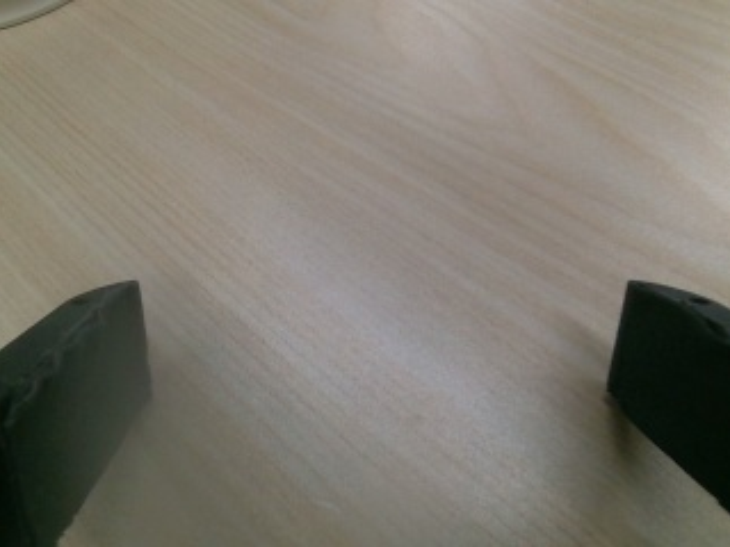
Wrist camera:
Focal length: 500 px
please estimate depth for point (457, 507)
(Unit: centimetres) A rough figure will do. Answer: 9
please estimate depth for point (53, 78)
(Unit: centimetres) A rough figure will do. Answer: 13
please estimate depth for point (133, 504)
(Unit: centimetres) A rough figure will do. Answer: 9
please estimate depth for point (138, 44)
(Unit: centimetres) A rough figure will do. Answer: 14
please estimate depth for point (124, 406)
(Unit: centimetres) A rough figure will do. Answer: 8
